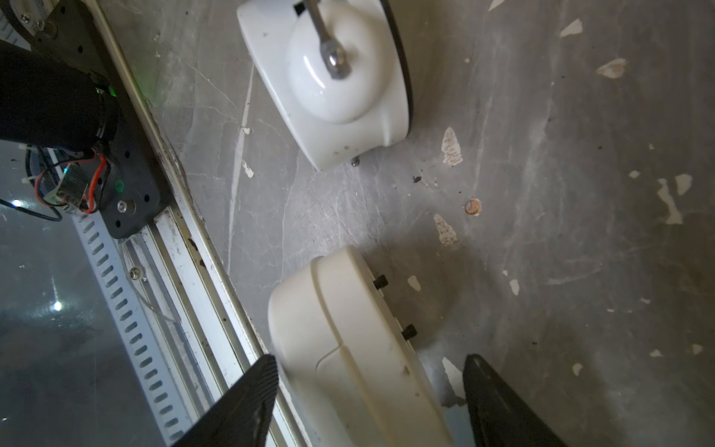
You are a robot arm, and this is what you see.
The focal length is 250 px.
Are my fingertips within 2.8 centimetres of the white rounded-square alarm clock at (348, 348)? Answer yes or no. Yes.
